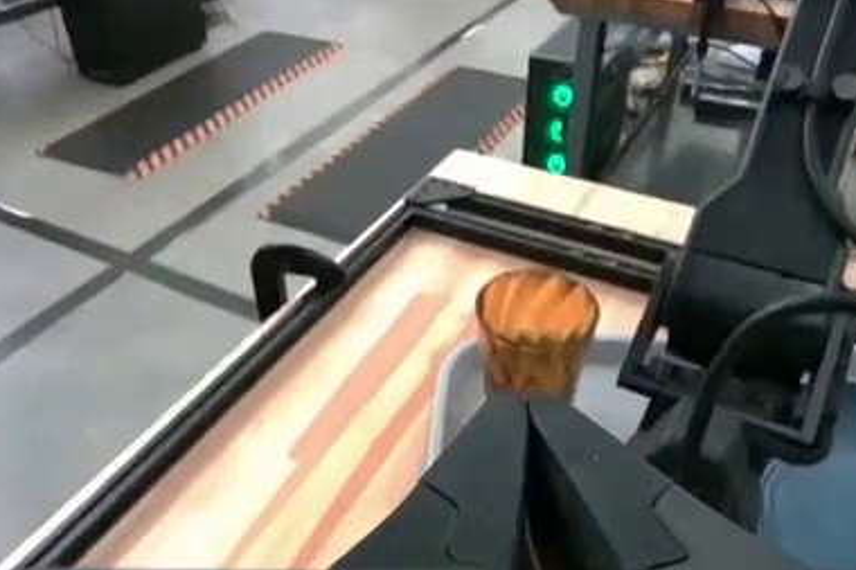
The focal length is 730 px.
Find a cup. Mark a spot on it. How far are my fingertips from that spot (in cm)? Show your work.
Where the fingertips would meet: pixel (530, 425), depth ≈ 11.0 cm
Cup: pixel (539, 312), depth ≈ 54.6 cm
Forward = object depth - fingertip depth = 54.6 - 11.0 = 43.6 cm
Right of the fingertips ≈ 4.8 cm
Down from the fingertips ≈ -0.9 cm
Straight-line distance = sqrt(forward^2 + right^2 + down^2) = sqrt(43.6^2 + 4.8^2 + (-0.9)^2) = 43.9 cm
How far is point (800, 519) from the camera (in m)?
0.52
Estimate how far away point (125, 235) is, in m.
2.39
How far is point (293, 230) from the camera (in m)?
2.41
